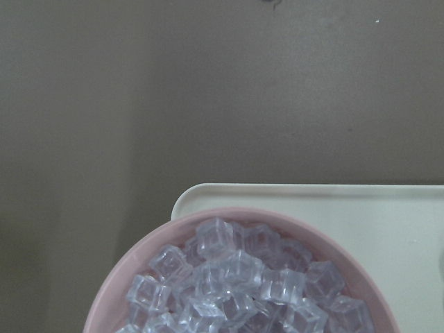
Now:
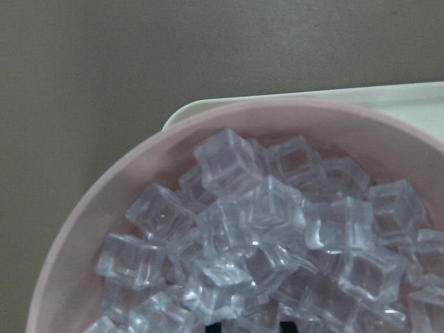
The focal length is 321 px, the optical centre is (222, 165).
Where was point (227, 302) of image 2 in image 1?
[206, 329]
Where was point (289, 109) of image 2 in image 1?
[254, 212]
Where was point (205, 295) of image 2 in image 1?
[192, 322]
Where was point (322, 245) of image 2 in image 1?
[271, 298]
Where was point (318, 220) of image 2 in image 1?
[271, 281]
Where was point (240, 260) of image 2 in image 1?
[219, 302]
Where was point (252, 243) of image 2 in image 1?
[227, 291]
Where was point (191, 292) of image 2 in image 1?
[184, 320]
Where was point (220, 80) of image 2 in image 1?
[222, 167]
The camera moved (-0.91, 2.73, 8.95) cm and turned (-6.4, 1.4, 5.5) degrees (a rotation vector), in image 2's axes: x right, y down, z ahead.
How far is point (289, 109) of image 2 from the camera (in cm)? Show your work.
Match in image 1: (254, 212)
Lens distortion: small
Without the rotation = (254, 212) rotated by (6.4, -1.4, -5.5) degrees = (248, 173)
Parallax in y = 173 − 109 = 64 px
Pixels from centre = 173 − 165 = 8 px
Depth = (focal length × move down − pixels from centre × move ahead) ÷ parallax = (321 × 2.73 − 8 × 8.95) ÷ 64 = (876.33 − 71.6) ÷ 64 = 804.73 ÷ 64 = 12.6 cm
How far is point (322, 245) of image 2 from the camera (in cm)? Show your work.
Match in image 1: (271, 298)
Lens distortion: small
Without the rotation = (271, 298) rotated by (6.4, -1.4, -5.5) degrees = (272, 253)
Parallax in x = 272 − 322 = -50 px
Pixels from centre = 272 − 222 = 50 px
Depth = (focal length × move right − pixels from centre × move ahead) ÷ parallax = (321 × (-0.91) − 50 × 8.95) ÷ (-50) = (-292.11 − 447.5) ÷ (-50) = -739.61 ÷ (-50) = 14.8 cm
